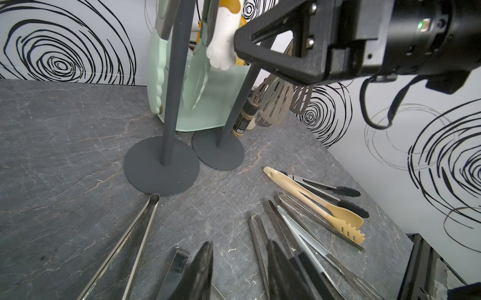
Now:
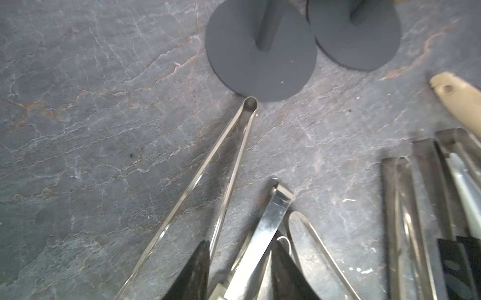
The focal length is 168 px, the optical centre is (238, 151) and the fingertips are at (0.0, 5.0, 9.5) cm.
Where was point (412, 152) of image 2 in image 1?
[264, 210]
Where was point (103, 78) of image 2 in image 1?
[26, 199]
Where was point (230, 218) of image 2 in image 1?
[139, 290]
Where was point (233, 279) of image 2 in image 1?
out of view
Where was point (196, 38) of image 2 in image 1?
[116, 163]
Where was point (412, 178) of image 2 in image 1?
[263, 224]
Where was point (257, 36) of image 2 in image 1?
[160, 158]
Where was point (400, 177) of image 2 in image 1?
[257, 225]
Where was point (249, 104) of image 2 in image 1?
[154, 198]
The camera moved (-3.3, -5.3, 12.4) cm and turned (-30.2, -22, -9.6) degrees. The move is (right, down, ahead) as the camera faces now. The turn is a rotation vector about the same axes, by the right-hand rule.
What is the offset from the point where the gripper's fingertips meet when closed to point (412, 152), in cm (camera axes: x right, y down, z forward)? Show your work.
Same point in image 1: (264, 210)
Lens distortion: small
Without the rotation = (264, 210) rotated by (30.2, 22, 9.6) degrees = (332, 130)
Shift in x = 332 − 412 = -80 px
Pixels from centre = 332 − 238 = 94 px
Depth = (focal length × move right − pixels from centre × move ahead) / shift = (168 × (-3.3) − 94 × 12.4) / (-80) = (-554.4 − 1165.6) / (-80) = -1720 / (-80) = 21.5 cm
Right of the camera = (x − centre x) × depth / focal length = (412 − 238) × 21.5 / 168 = 22.3 cm
Down from the camera = (y − centre y) × depth / focal length = (152 − 151) × 21.5 / 168 = 0.1 cm
Offset = (right, down, depth) − fingertips = (22.3, 0.1, 21.5) − (0.0, 5.0, 9.5) = (22.3, -4.9, 12.0) cm
If I closed now, would that point be between the fingertips? no
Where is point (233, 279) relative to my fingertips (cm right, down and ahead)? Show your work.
Same point in image 1: out of view, so can't triangulate
Estimated depth ≈ 15.7 cm
Right of the camera ≈ -0.5 cm
Down from the camera ≈ 11.2 cm
Offset = (right, down, depth) − fingertips = (-0.5, 11.2, 15.7) − (0.0, 5.0, 9.5) = (-0.5, 6.2, 6.2) cm
If I closed now, would that point be between the fingertips? no
